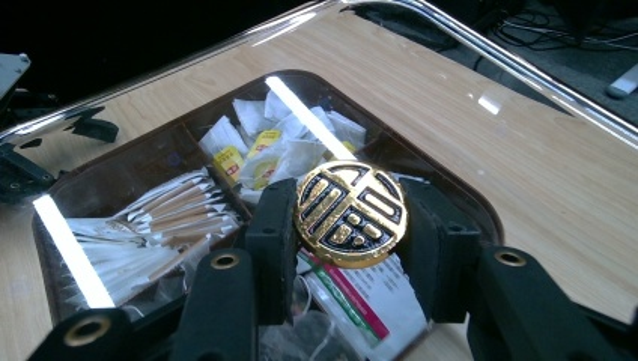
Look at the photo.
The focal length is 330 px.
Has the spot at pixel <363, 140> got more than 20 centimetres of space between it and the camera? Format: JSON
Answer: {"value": true}
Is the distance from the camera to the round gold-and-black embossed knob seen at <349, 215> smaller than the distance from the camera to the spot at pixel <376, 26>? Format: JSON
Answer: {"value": true}
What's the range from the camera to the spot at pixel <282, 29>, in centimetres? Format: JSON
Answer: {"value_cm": 49.4}
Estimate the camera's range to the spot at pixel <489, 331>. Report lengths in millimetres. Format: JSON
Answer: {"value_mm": 64}
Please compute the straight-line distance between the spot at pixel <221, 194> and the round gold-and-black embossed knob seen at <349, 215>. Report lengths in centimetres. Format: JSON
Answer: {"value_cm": 18.4}
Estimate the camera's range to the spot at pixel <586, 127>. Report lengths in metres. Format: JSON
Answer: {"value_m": 0.330}
